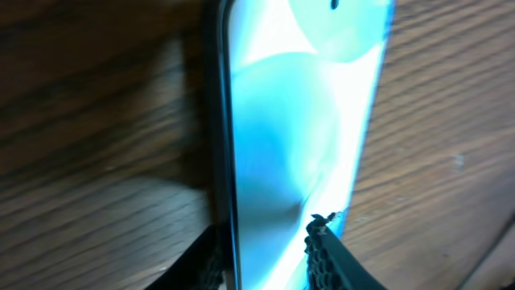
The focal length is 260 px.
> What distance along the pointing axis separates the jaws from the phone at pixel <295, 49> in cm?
Around 2.1 cm
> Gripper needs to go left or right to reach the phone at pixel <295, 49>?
Right
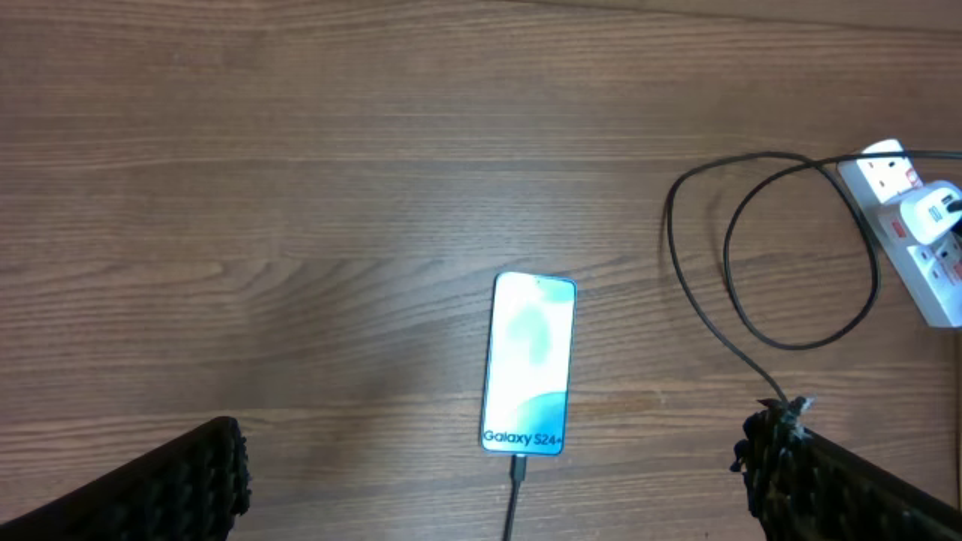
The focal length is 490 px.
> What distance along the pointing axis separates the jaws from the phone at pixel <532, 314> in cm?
Around 31.1 cm
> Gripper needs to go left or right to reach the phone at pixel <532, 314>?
Right
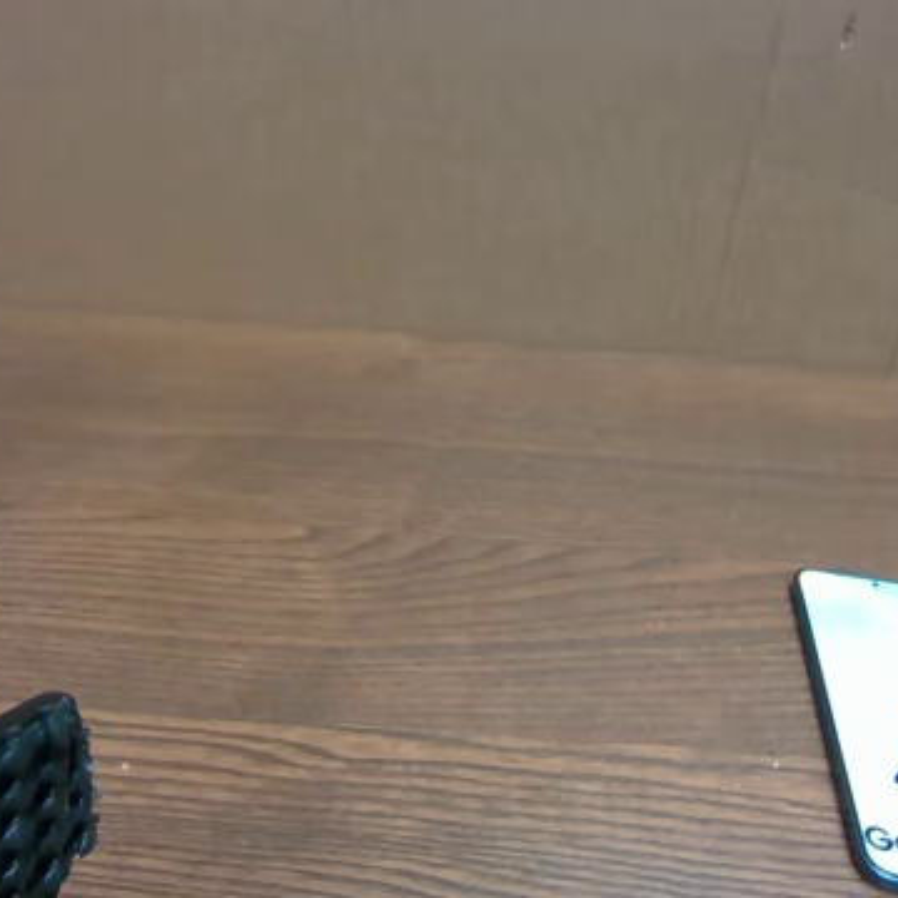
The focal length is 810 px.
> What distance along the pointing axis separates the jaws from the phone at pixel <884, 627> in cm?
Around 21.6 cm
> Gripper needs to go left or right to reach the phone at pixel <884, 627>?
Right
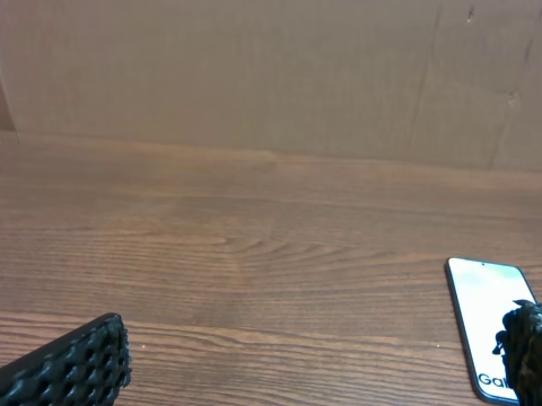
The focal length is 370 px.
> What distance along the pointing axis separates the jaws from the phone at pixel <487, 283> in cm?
Around 21.6 cm
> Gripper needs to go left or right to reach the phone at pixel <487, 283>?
Right
